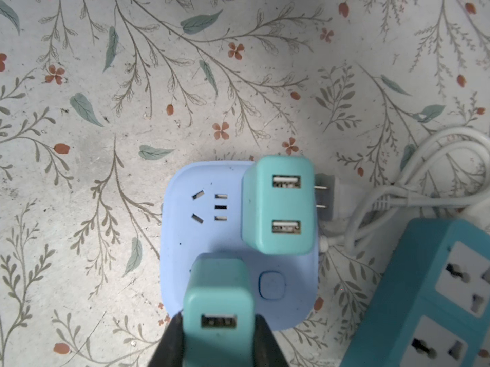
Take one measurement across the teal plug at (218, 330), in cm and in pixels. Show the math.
Physical span ≈ 2.5 cm
Edges: (183, 330), (254, 330)
Apparent span = 254 - 183 = 71 px
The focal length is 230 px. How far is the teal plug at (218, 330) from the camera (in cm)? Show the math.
Distance = focal length × physical span / apparent span = 230 × 2.5 / 71 = 8.1 cm
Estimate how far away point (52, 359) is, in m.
0.158
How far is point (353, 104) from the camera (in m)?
0.182
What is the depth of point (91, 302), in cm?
16.2
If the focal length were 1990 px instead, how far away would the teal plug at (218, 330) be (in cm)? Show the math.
Distance = focal length × physical span / apparent span = 1990 × 2.5 / 71 = 70.1 cm
